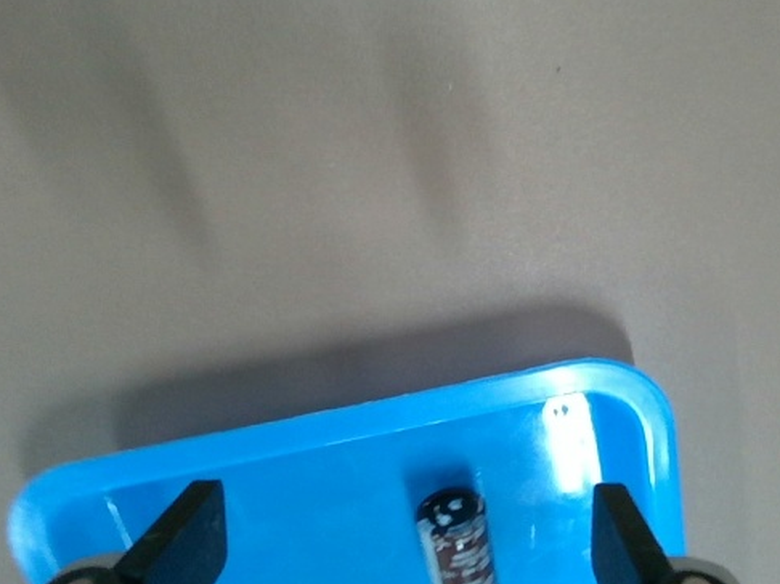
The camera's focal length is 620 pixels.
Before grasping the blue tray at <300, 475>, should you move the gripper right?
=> no
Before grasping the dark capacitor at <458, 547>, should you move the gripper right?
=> yes
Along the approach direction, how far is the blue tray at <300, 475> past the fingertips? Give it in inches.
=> approximately 4 inches
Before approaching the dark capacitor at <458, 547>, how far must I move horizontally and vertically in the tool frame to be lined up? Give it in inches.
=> right: 1 inch, down: 2 inches
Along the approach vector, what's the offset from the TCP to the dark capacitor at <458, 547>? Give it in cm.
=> approximately 8 centimeters
